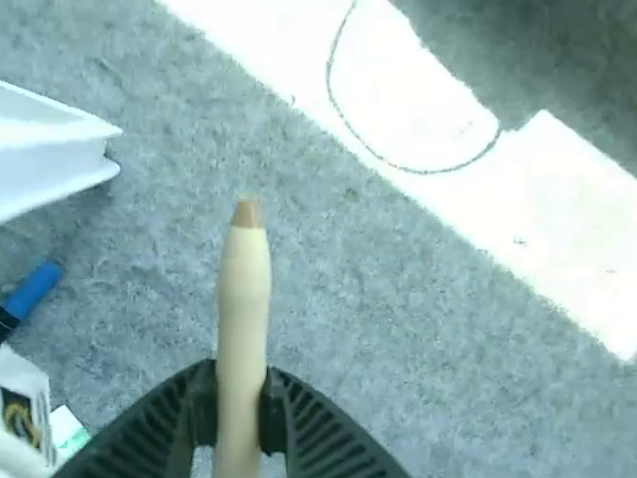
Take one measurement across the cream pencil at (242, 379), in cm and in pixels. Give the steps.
Actual span ~ 1.0 cm
Opposite edges: (218, 379), (264, 380)
Span in pixels = sqrt((264 - 218)**2 + (380 - 379)**2) = 46 px
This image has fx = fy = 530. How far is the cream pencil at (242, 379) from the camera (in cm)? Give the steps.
Distance from the camera = focal length * actual span / span in pixels = 530 * 1.0 / 46 = 11.5 cm
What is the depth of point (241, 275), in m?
0.11
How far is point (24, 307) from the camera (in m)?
0.22
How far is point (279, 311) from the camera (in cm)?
24.6
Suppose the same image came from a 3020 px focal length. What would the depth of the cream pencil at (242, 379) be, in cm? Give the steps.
Distance from the camera = focal length * actual span / span in pixels = 3020 * 1.0 / 46 = 65.7 cm
